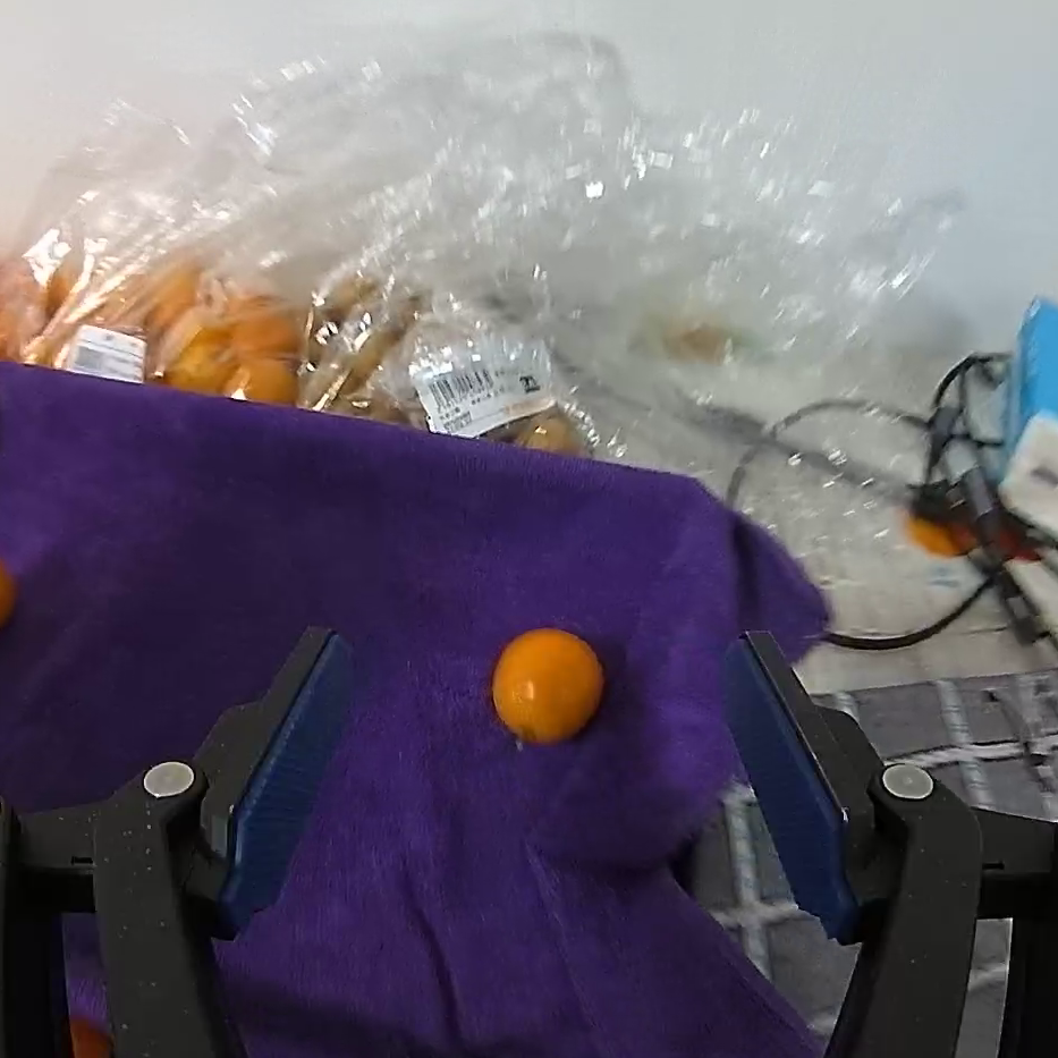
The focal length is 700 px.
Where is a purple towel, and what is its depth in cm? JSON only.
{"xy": [482, 962], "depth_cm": 15.0}
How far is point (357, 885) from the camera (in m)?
0.163
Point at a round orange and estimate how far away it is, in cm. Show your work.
Pixel: (546, 675)
Edge pixels: (548, 628), (548, 742)
Span in the image = 742 - 628 = 114 px
Actual span ≈ 3.3 cm
Distance = focal length × actual span / span in the image = 700 × 3.3 / 114 = 20.3 cm
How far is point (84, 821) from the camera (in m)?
0.064
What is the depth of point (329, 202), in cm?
29.7
